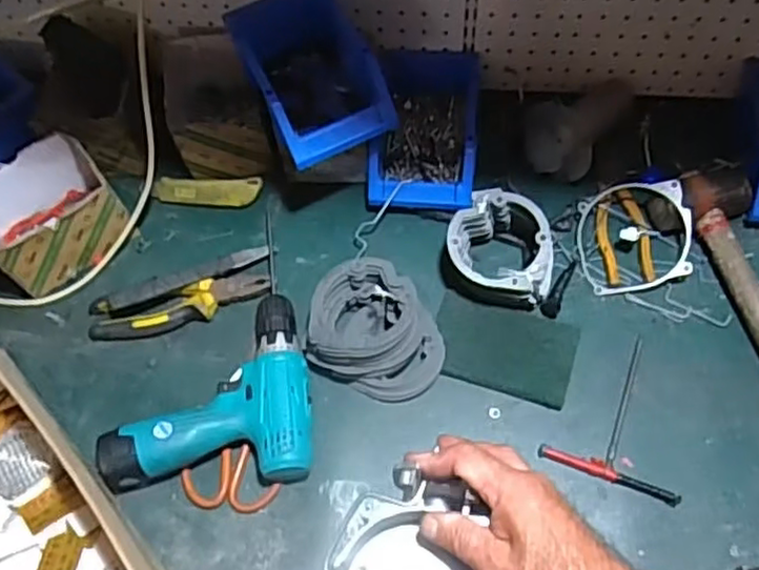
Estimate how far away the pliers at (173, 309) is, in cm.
76.6
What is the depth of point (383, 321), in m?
0.679
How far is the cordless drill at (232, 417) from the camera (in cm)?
70.5
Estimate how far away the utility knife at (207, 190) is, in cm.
83.0
